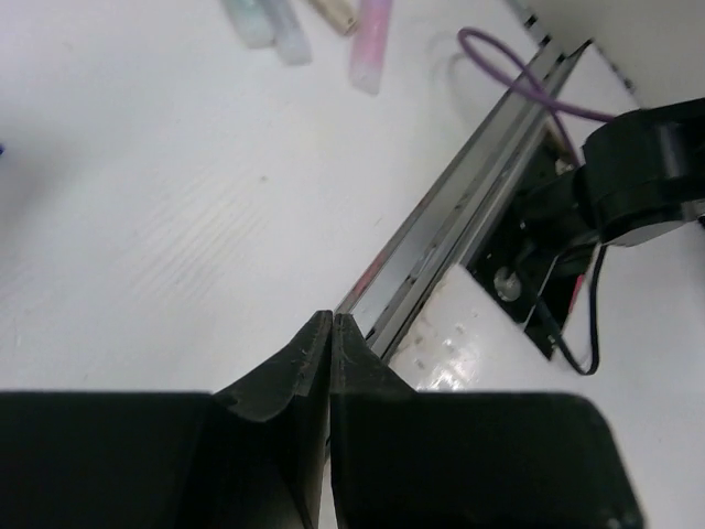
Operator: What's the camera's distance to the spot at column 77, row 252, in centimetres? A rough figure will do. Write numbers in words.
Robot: Twenty-two centimetres.
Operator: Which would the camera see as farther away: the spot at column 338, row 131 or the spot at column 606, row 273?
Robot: The spot at column 606, row 273.
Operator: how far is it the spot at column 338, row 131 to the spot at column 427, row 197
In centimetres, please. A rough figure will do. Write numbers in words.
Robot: Nine centimetres.
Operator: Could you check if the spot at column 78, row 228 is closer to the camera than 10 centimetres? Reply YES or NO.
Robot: NO.
